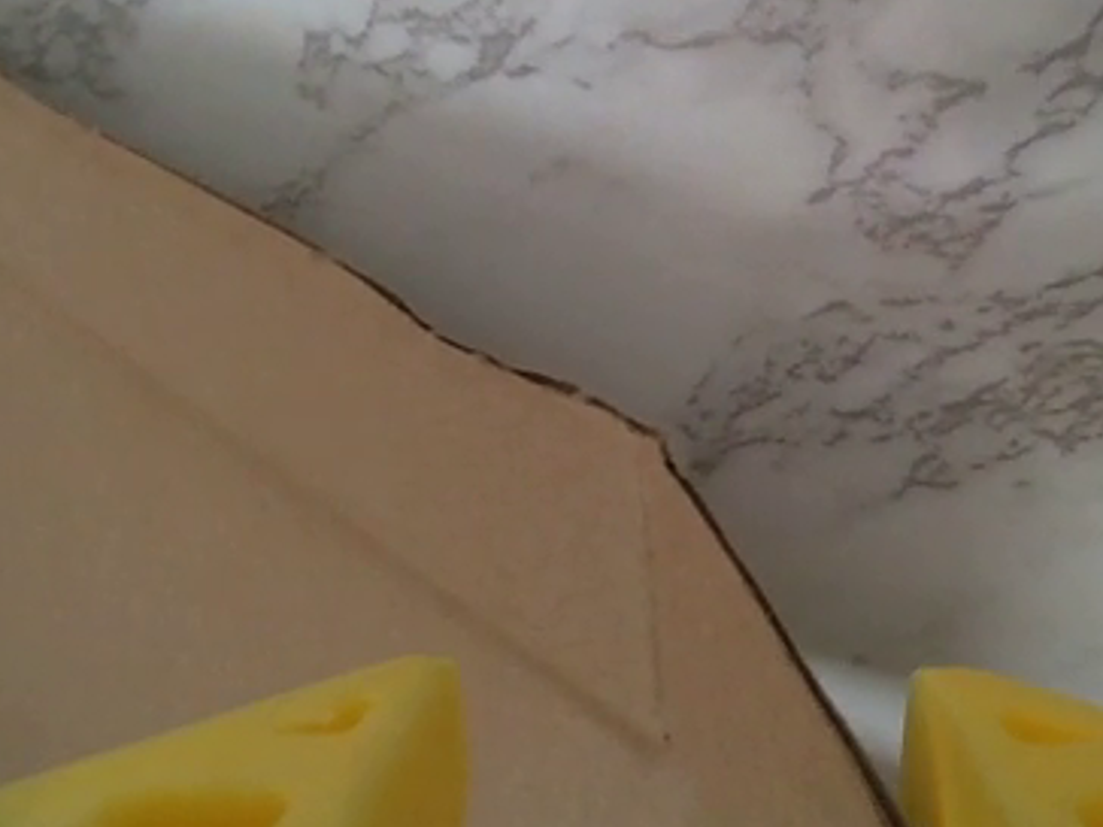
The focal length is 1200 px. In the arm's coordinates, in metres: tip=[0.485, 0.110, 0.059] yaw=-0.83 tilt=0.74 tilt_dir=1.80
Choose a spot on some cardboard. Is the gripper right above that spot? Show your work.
Cardboard: pixel (122, 464)
Going straight down, the gripper lands at: (947, 567)
Gap right in the picture ≈ -0.180 m
Gap up in the picture ≈ -0.018 m (measured in the arm's xy plane; from this camera angle, the point appears above the landing spot)
Picture right, in the arm's axes = (cos(yaw), sin(yaw)) = (cos(-0.83), sin(-0.83)) = (0.675, -0.738)
Picture up, in the arm's axes = (-sin(yaw), cos(yaw)) = (0.738, 0.675)
Move = gap right · picture right + gap up · picture up = -0.180 · (0.675, -0.738) + (-0.018) · (0.738, 0.675) = (-0.135, 0.121) m
New position = tip + move = (0.485, 0.110) + (-0.135, 0.121) = (0.350, 0.231) m
Length of the move = √((-0.135)² + 0.121²) = 0.181 m
Lined up (within 0.02 m)? 0.181 ≥ 0.02, so no
